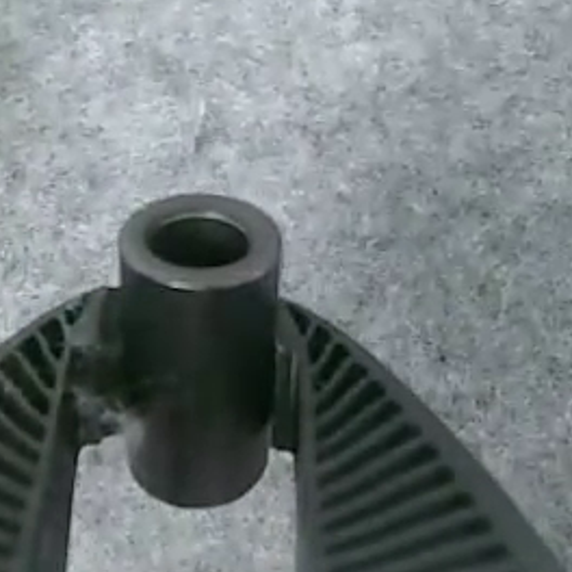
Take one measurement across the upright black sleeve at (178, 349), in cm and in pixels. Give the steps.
Actual size ~ 2.4 cm
Endpoints: (67, 345), (275, 354)
Size in pixels = sqrt((275 - 67)**2 + (354 - 345)**2) = 208 px
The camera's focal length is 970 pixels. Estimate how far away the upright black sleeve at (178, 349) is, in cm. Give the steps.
Depth = focal length * actual size / size in pixels = 970 * 2.4 / 208 = 11.2 cm
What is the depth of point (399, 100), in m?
0.258
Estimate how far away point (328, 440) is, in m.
0.102
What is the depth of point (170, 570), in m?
0.216
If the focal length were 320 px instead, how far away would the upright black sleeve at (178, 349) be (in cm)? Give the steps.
Depth = focal length * actual size / size in pixels = 320 * 2.4 / 208 = 3.7 cm
